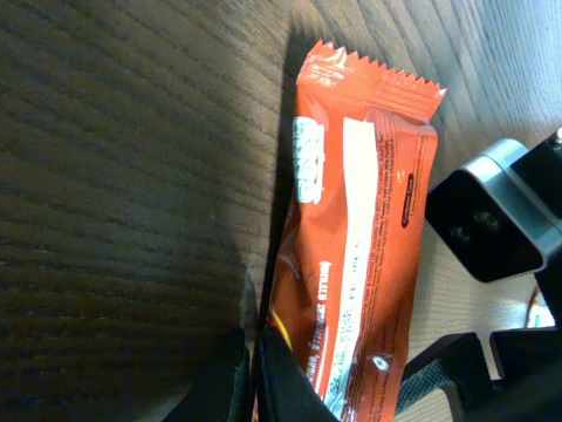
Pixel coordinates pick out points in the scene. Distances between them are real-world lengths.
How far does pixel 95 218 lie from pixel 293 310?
58mm

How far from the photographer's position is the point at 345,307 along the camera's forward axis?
115 millimetres

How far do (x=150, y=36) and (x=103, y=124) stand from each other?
1.9 centimetres

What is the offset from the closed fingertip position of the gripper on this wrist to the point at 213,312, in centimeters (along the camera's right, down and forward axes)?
(-0.7, -0.9, -0.2)

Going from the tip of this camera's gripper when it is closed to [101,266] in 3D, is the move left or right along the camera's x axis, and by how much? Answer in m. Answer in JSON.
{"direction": "left", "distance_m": 0.024}

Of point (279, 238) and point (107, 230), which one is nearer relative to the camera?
point (107, 230)

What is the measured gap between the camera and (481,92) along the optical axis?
23.3cm

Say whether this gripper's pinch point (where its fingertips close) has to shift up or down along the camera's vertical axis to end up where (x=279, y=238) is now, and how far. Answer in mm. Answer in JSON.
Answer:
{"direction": "up", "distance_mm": 26}

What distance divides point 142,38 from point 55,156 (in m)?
0.027

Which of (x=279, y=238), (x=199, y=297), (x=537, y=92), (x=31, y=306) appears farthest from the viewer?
(x=537, y=92)

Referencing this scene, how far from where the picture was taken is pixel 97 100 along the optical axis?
0.063m

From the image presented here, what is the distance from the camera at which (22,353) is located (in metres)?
0.060

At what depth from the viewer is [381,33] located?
0.439 feet

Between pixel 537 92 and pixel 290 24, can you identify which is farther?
pixel 537 92

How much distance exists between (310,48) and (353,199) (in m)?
0.044

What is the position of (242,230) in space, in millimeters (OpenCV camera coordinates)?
(-10, 5, 97)

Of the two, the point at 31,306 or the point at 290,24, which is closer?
the point at 31,306

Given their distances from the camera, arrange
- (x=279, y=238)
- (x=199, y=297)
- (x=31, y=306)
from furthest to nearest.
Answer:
1. (x=279, y=238)
2. (x=199, y=297)
3. (x=31, y=306)

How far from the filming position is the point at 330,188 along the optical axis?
0.104 m

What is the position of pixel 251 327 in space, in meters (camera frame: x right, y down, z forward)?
(-0.008, 0.032, 0.104)

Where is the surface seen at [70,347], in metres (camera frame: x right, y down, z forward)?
(-0.038, 0.025, 0.066)

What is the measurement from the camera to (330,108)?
10.3 cm

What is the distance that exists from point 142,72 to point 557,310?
0.560 feet

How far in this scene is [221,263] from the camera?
0.093 meters

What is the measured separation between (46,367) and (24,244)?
23 mm

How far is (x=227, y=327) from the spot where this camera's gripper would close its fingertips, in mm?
6

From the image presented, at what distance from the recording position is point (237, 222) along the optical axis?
0.095m
